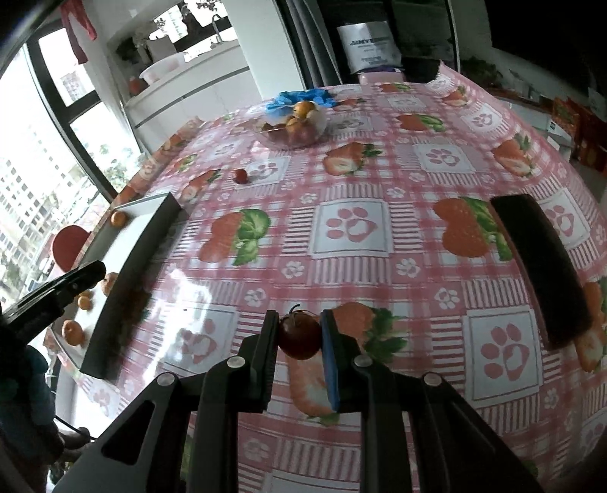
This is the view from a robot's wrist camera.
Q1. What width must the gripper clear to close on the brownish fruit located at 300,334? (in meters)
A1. My estimate is 0.023 meters.

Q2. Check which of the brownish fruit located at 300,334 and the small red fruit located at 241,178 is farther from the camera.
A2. That's the small red fruit.

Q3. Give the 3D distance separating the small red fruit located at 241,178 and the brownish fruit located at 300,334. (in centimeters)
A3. Just about 26.6 centimeters.

